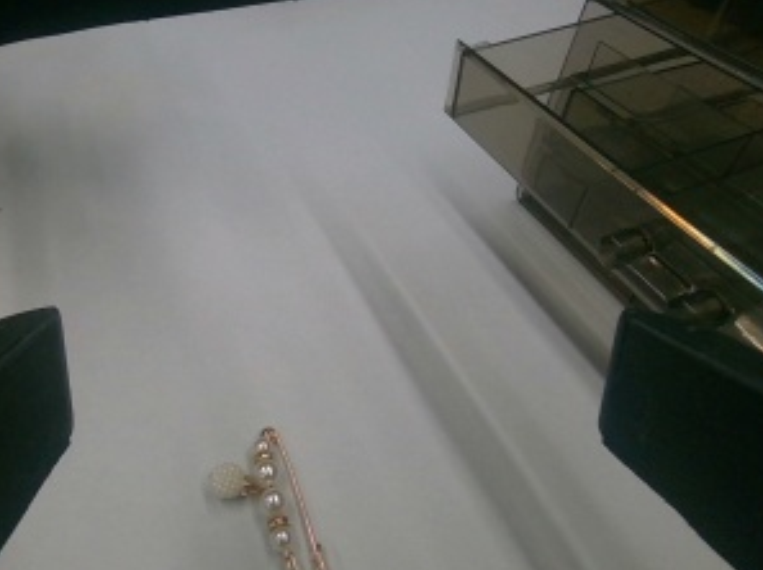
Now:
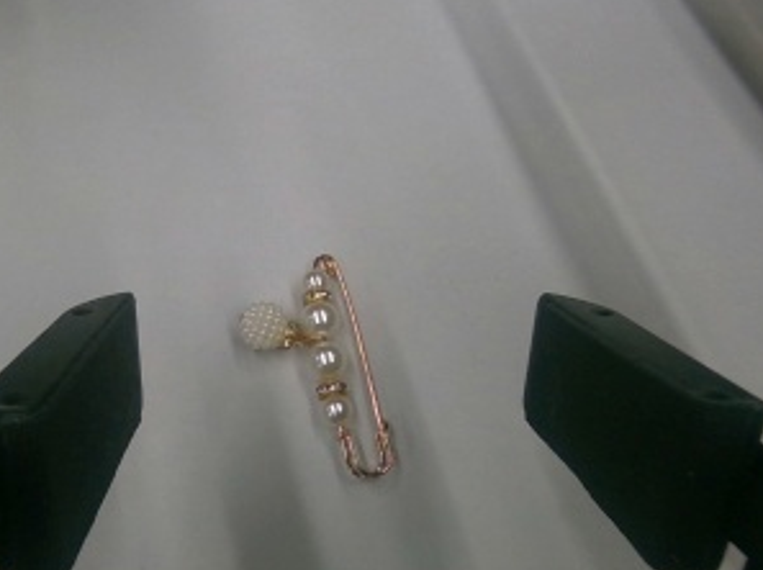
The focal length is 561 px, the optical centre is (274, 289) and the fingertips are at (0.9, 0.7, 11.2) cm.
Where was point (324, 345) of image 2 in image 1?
[271, 490]
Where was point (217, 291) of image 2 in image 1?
[191, 458]
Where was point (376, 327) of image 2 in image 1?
[310, 477]
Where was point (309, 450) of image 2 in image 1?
out of view
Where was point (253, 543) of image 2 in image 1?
out of view
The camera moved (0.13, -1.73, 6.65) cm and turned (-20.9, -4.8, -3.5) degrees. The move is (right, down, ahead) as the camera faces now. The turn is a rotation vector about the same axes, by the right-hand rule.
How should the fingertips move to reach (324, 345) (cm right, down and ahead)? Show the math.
Match in image 1: (271, 490)
Lens distortion: small
With the camera's turn undone = (271, 490) rotated by (20.9, 4.8, 3.5) degrees = (312, 278)
Parallax in y = 278 - 345 = -67 px
Pixels from centre = 278 - 289 = -11 px
Depth = (focal length * move down - pixels from centre * move ahead) / parallax = (561 * (-1.73) - (-11) * 6.65) / (-67) = (-970.53 - (-73.15)) / (-67) = -897.38 / (-67) = 13.4 cm
Right of the camera = (x - centre x) * depth / focal length = (324 - 274) * 13.4 / 561 = 1.2 cm
Down from the camera = (y - centre y) * depth / focal length = (345 - 289) * 13.4 / 561 = 1.3 cm
From the fingertips = (right, down, depth) - fingertips = (1.2, 1.3, 13.4) - (0.9, 0.7, 11.2) = (0.3, 0.6, 2.2) cm
Would closing now pinch that exact spot? no
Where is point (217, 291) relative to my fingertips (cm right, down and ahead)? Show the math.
Match in image 1: (191, 458)
Lens distortion: small
With the camera's turn undone = (191, 458) rotated by (20.9, 4.8, 3.5) degrees = (238, 244)
Parallax in y = 244 - 291 = -47 px
Pixels from centre = 244 - 289 = -45 px
Depth = (focal length * move down - pixels from centre * move ahead) / parallax = (561 * (-1.73) - (-45) * 6.65) / (-47) = (-970.53 - (-299.25)) / (-47) = -671.28 / (-47) = 14.3 cm
Right of the camera = (x - centre x) * depth / focal length = (217 - 274) * 14.3 / 561 = -1.5 cm
Down from the camera = (y - centre y) * depth / focal length = (291 - 289) * 14.3 / 561 = 0.1 cm
From the fingertips = (right, down, depth) - fingertips = (-1.5, 0.1, 14.3) - (0.9, 0.7, 11.2) = (-2.4, -0.6, 3.1) cm
Would closing now pinch that exact spot? no
